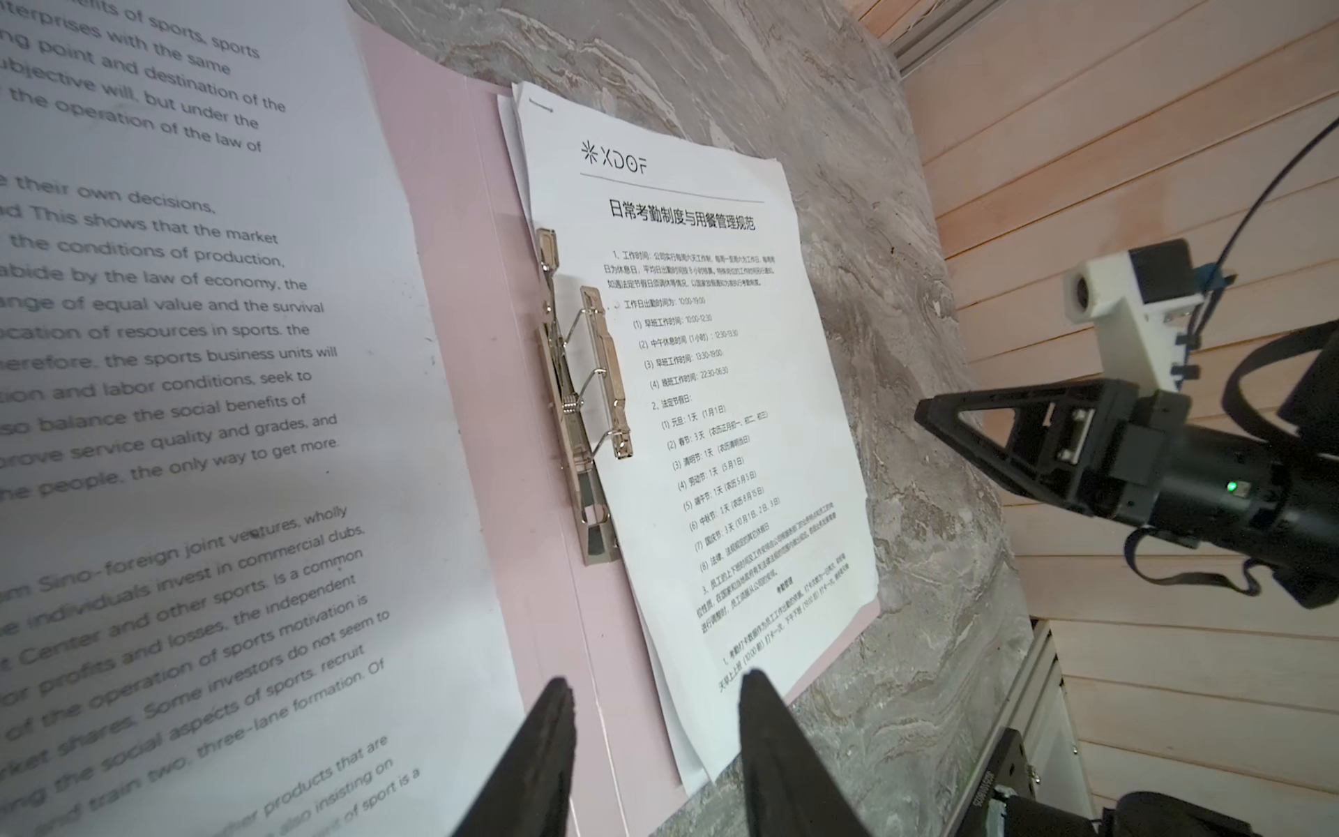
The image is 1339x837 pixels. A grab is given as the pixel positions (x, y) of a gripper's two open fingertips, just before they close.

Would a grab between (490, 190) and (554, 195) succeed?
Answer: No

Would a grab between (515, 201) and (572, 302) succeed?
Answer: No

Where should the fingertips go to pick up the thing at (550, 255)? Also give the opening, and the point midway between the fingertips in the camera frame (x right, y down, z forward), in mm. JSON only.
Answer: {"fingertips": [[510, 248], [575, 257]], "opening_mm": 31, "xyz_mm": [-47, -70, 197]}

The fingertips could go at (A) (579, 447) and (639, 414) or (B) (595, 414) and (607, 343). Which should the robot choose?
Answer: A

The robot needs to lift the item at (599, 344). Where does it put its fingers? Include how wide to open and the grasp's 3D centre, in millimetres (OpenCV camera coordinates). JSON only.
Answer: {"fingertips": [[570, 374], [628, 374]], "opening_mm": 31, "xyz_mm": [-24, -23, 204]}

